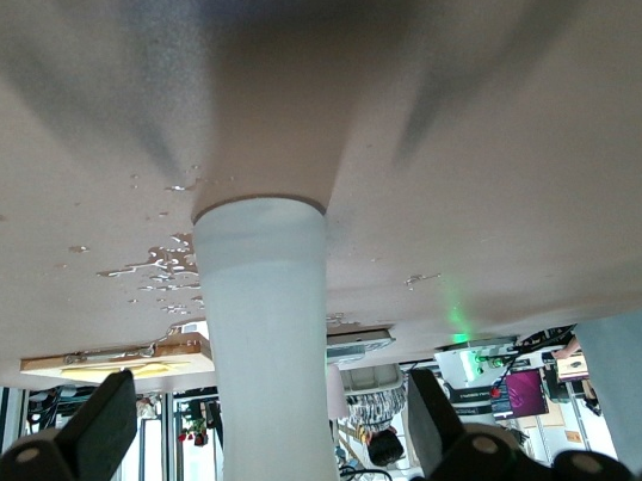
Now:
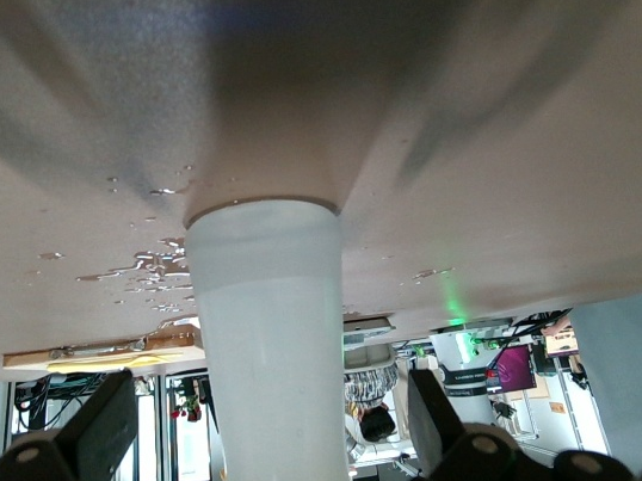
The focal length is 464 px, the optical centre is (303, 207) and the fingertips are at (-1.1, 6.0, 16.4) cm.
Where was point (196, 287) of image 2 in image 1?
[202, 285]
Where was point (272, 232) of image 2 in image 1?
[266, 228]
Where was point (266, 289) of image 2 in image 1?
[261, 284]
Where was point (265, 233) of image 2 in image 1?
[260, 229]
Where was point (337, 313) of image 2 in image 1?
[323, 310]
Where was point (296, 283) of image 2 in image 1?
[287, 279]
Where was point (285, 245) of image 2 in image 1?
[277, 237]
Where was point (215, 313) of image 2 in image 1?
[217, 309]
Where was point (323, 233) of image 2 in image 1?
[312, 231]
